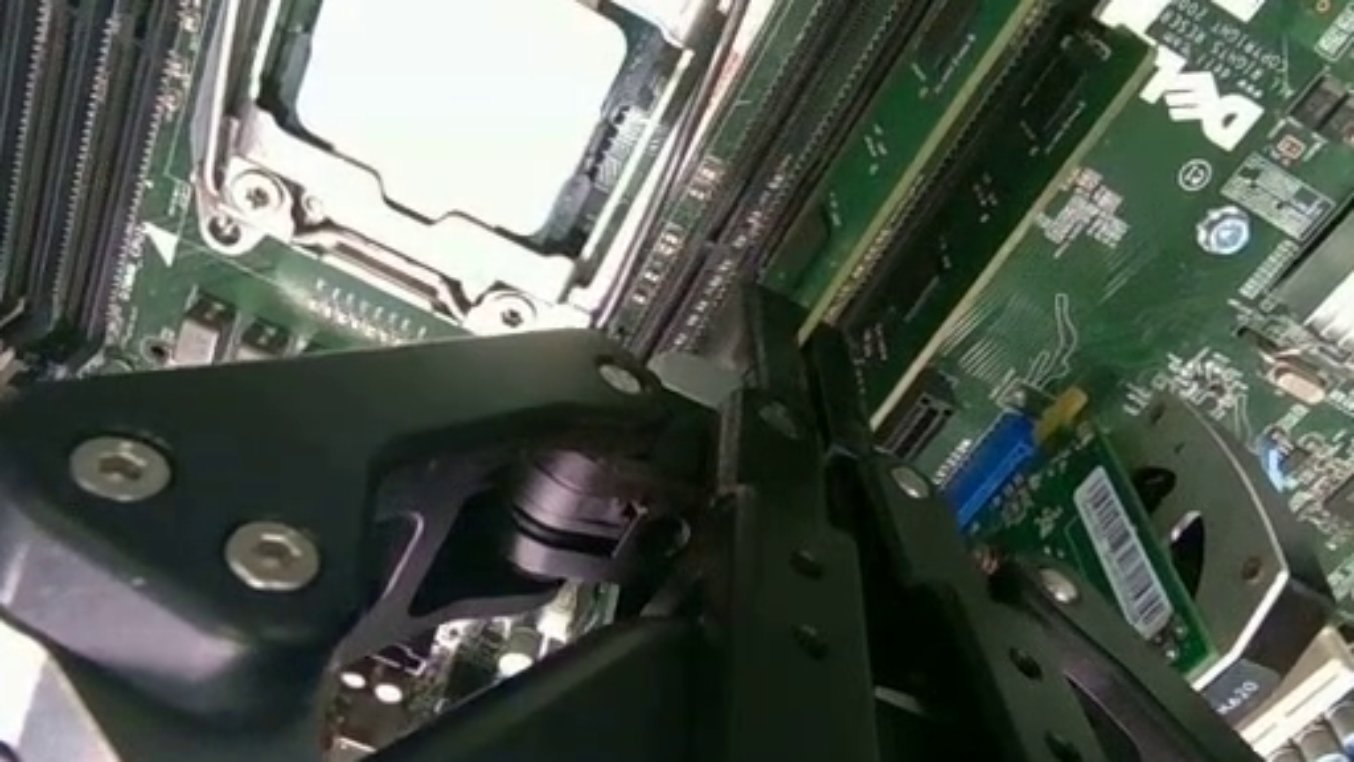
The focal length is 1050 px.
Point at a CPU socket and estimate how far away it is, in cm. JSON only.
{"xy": [495, 14], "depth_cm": 15.4}
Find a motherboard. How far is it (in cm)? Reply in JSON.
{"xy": [1112, 96], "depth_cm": 13.3}
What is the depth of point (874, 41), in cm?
16.0
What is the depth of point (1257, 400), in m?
0.19
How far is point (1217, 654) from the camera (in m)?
0.13
